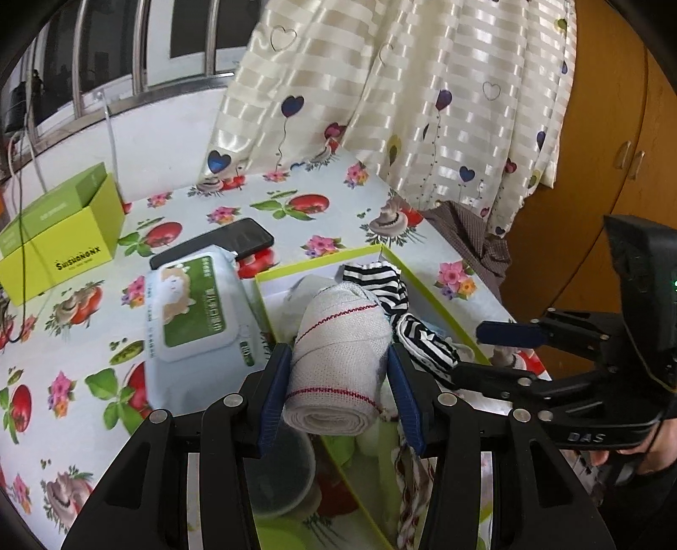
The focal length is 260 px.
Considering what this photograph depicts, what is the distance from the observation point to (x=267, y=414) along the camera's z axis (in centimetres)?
7.5

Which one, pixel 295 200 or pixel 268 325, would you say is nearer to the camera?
pixel 268 325

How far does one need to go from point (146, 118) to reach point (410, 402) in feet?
1.782

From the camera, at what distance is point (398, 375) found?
9.6 centimetres

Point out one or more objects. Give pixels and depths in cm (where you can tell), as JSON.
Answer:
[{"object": "white rolled cloth", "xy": [342, 321], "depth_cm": 11.3}, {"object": "black phone", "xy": [240, 237], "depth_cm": 32.3}, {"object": "yellow-green tray", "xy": [313, 264], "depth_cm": 26.9}, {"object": "wipes pack", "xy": [190, 304], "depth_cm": 16.9}, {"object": "green box", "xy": [55, 237]}, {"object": "lidded plastic bowl", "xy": [279, 469], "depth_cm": 11.2}]

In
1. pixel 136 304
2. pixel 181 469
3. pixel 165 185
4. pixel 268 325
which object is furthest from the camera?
pixel 165 185

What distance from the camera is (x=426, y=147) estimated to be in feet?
1.928

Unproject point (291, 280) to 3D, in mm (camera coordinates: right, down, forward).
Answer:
(-46, -3, 265)

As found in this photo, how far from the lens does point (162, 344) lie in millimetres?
147

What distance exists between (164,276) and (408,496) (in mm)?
235

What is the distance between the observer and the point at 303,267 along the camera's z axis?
264 mm

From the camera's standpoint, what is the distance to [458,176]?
644 millimetres

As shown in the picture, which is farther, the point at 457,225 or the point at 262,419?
the point at 457,225

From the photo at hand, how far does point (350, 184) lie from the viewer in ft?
1.424

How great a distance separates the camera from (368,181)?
0.411 meters

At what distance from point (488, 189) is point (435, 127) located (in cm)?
25.7

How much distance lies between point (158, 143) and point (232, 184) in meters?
0.180

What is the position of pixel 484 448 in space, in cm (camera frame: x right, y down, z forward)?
(4.8, 5.3, 6.2)
